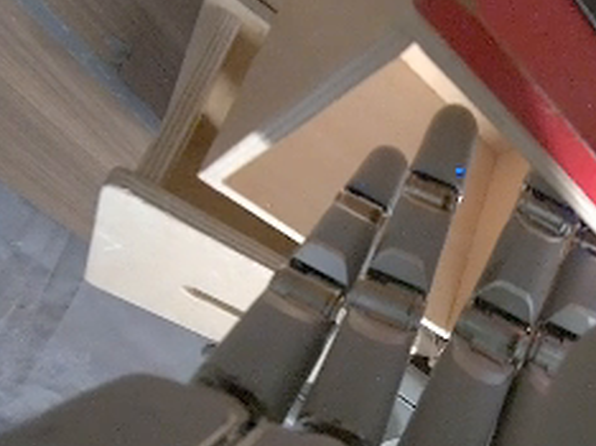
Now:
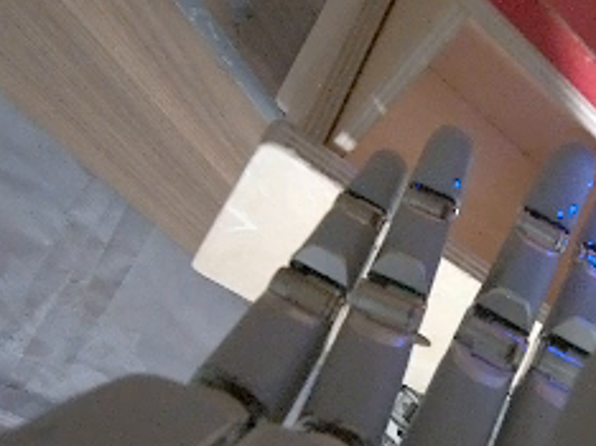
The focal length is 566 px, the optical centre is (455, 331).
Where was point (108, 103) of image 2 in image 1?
[33, 141]
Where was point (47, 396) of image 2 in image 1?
[0, 414]
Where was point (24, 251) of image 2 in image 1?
out of view
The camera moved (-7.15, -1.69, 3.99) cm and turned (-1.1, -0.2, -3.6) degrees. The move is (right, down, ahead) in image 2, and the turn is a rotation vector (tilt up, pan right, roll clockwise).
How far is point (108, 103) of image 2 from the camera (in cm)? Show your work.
In image 1: (33, 141)
Lens distortion: small, but non-square pixels can throw off triangulation
Depth ≈ 39.4 cm
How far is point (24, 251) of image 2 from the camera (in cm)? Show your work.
In image 1: out of view, so can't triangulate
Depth ≈ 45.9 cm
